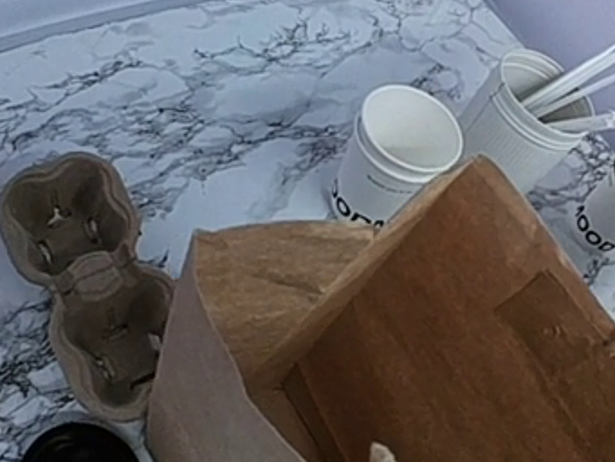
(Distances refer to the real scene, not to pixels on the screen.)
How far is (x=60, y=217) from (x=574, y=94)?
1.574ft

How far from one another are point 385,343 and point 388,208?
25.9 centimetres

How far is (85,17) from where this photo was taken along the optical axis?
24.19 inches

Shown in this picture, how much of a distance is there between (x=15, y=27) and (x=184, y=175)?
0.270 meters

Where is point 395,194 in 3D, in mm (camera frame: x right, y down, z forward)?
(72, -30, 494)

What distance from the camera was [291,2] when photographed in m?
0.713

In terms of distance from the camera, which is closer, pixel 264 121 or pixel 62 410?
pixel 62 410

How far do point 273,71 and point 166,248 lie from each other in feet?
0.798

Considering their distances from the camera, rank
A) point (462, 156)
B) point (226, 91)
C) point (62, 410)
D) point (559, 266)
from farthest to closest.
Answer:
point (226, 91) → point (462, 156) → point (62, 410) → point (559, 266)

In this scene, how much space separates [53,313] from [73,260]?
0.072 m

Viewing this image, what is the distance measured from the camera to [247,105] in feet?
2.002

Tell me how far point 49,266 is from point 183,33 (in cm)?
30.5

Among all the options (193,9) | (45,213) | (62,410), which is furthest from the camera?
(193,9)

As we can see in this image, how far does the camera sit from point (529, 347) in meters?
0.218

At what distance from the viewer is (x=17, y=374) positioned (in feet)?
1.383

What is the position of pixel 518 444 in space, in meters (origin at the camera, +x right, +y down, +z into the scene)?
(0.085, 0.090, 0.231)

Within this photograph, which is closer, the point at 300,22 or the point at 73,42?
the point at 73,42

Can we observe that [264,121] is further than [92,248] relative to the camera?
Yes

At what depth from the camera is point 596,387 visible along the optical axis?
0.656 feet

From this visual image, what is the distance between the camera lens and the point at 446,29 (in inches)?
30.53

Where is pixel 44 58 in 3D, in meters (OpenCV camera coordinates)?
(-0.273, -0.170, 0.569)

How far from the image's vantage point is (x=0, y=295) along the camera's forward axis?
0.448m

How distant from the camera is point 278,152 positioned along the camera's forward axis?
592 millimetres
